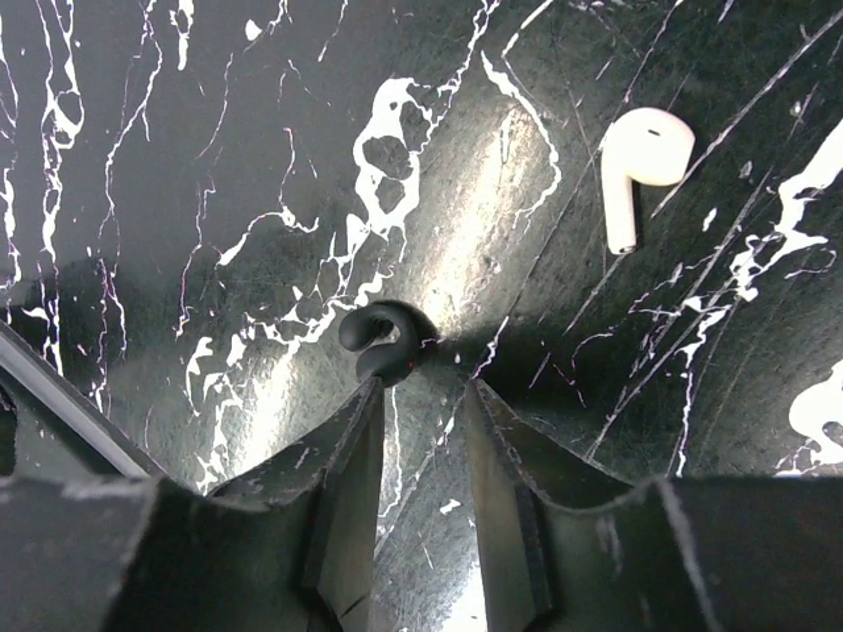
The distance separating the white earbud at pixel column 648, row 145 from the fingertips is 8.5 cm.
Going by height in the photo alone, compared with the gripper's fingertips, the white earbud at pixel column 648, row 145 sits higher.
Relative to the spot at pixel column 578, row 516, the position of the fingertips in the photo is higher.
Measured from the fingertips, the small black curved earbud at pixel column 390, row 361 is 1.4 cm away.
